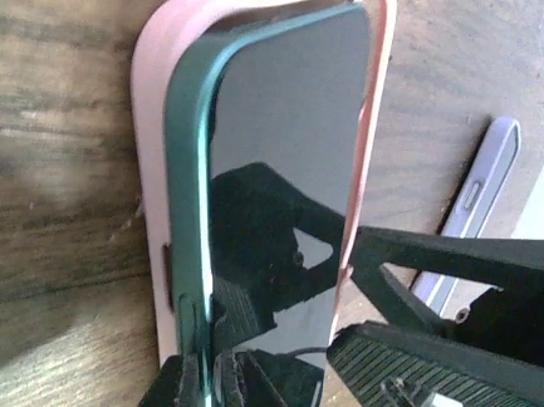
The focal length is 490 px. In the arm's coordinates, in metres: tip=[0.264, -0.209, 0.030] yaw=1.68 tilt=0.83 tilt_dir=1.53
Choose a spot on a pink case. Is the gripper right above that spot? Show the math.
Pink case: pixel (147, 86)
Spot straight below the gripper: (130, 322)
Offset right in the picture ≈ 0.004 m
Offset up in the picture ≈ 0.054 m
Picture right, in the arm's axes = (cos(yaw), sin(yaw)) = (cos(1.68), sin(1.68)) = (-0.109, 0.994)
Picture up, in the arm's axes = (-sin(yaw), cos(yaw)) = (-0.994, -0.109)
Move = offset right × picture right + offset up × picture up = 0.004 × (-0.109, 0.994) + 0.054 × (-0.994, -0.109) = (-0.054, -0.002) m
New position = tip + move = (0.264, -0.209) + (-0.054, -0.002) = (0.210, -0.211) m
Length of the move = √((-0.054)² + (-0.002)²) = 0.054 m
Lined up (within 0.02 m)? 0.054 ≥ 0.02, so no
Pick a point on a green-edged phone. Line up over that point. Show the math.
Green-edged phone: pixel (290, 109)
Spot straight below the gripper: (130, 322)
Offset right in the picture ≈ 0.033 m
Offset up in the picture ≈ 0.044 m
Picture right, in the arm's axes = (cos(yaw), sin(yaw)) = (cos(1.68), sin(1.68)) = (-0.109, 0.994)
Picture up, in the arm's axes = (-sin(yaw), cos(yaw)) = (-0.994, -0.109)
Move = offset right × picture right + offset up × picture up = 0.033 × (-0.109, 0.994) + 0.044 × (-0.994, -0.109) = (-0.047, 0.028) m
New position = tip + move = (0.264, -0.209) + (-0.047, 0.028) = (0.217, -0.181) m
Length of the move = √((-0.047)² + 0.028²) = 0.055 m
Lined up before moving (within 0.02 m)? 0.055 ≥ 0.02, so no
